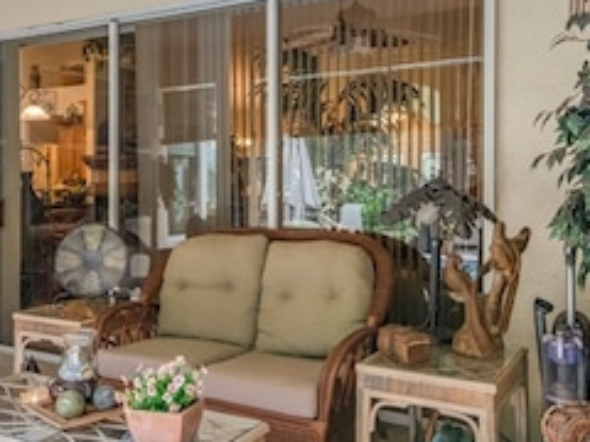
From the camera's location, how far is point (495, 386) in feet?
9.33

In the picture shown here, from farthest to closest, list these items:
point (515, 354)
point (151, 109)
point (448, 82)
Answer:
point (151, 109) → point (448, 82) → point (515, 354)

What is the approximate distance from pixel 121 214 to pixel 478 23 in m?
2.70

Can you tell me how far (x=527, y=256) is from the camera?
3.70 metres

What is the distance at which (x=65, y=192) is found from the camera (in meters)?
5.12

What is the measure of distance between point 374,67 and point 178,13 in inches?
58.0

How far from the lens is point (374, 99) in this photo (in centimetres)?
400

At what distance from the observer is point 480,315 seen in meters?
3.21

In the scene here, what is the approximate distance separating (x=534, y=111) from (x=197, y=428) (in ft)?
7.68

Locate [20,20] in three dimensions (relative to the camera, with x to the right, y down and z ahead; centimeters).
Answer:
(-217, -158, 497)

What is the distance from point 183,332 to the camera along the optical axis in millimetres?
3947

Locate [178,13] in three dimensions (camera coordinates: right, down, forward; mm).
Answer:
(-825, -1444, 4517)

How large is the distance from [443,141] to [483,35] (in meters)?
0.60

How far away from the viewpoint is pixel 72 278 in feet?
13.6

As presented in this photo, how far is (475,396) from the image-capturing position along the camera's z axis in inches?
112

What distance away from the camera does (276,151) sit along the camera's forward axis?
421 centimetres

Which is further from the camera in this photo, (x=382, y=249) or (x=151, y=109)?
(x=151, y=109)

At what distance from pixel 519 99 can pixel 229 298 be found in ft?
6.16

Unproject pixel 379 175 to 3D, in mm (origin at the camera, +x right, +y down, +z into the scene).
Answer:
(462, -277, 4020)

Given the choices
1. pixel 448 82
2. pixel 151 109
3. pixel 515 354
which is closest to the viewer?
pixel 515 354

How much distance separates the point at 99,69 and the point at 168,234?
1.36 m
